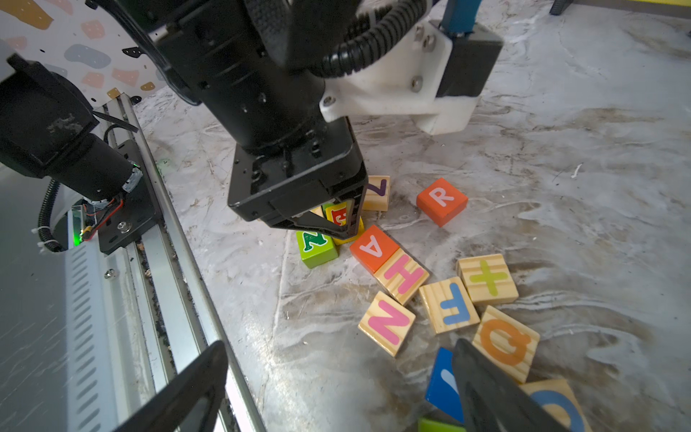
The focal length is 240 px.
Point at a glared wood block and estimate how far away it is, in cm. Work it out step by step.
Pixel: (452, 312)
Opposite edges: (427, 312), (469, 297)
Apparent span = sqrt((469 - 427)^2 + (312 - 297)^2) = 45 px
Physical span ≈ 2.9 cm
Depth = focal length * physical span / apparent span = 240 * 2.9 / 45 = 15.5 cm
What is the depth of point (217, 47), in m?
0.087
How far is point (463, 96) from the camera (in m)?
0.130
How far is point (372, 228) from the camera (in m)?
0.206
